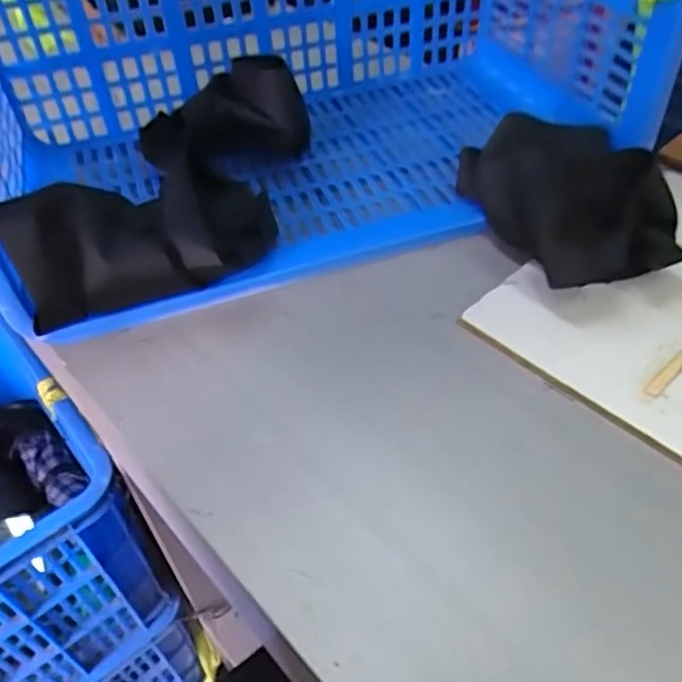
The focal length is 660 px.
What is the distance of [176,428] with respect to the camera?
49.2 cm

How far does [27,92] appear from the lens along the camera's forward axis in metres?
0.694

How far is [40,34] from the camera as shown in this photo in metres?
0.672

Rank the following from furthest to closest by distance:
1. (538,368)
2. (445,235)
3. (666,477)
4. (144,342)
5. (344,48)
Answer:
(344,48), (445,235), (144,342), (538,368), (666,477)

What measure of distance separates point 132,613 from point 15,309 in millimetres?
437

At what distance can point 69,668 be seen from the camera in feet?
2.534

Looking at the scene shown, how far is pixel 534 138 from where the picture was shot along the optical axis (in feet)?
2.018

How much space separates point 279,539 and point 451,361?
0.651 ft

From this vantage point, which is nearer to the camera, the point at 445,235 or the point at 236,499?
the point at 236,499

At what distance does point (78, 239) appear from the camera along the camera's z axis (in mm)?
512

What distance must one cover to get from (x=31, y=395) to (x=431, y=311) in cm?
66.1

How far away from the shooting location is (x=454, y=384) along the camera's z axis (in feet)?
1.694

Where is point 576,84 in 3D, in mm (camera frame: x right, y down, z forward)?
(244, -265, 685)

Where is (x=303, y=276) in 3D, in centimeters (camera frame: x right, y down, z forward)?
(-3.4, -5.9, 59.9)

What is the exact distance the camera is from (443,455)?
0.479 metres

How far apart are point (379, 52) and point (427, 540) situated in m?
0.608

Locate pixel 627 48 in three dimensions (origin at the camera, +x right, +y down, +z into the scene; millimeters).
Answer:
(274, -280, 632)

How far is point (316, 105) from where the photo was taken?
2.618 ft

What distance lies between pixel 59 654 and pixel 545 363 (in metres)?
0.617

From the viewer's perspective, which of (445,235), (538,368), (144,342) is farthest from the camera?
(445,235)

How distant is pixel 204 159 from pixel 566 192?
1.176 ft

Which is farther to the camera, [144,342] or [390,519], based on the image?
[144,342]

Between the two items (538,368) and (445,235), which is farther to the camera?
(445,235)
